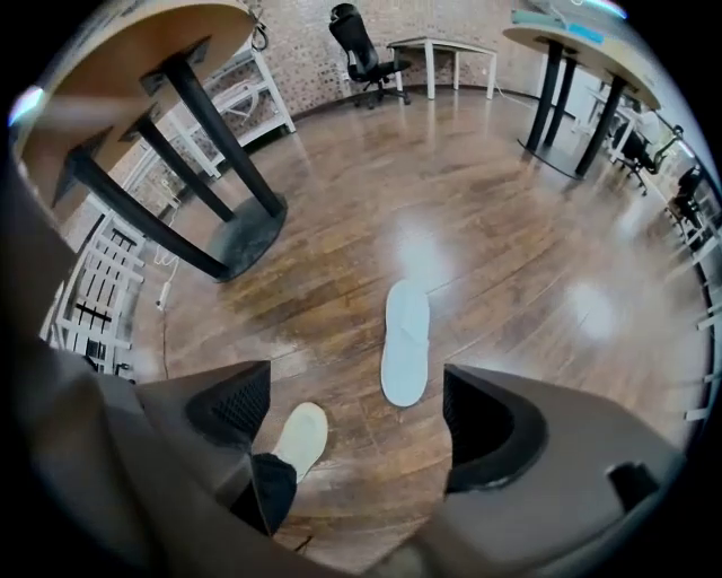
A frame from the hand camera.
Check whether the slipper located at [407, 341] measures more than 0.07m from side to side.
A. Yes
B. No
A
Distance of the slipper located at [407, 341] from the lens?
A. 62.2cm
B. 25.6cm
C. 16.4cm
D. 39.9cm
D
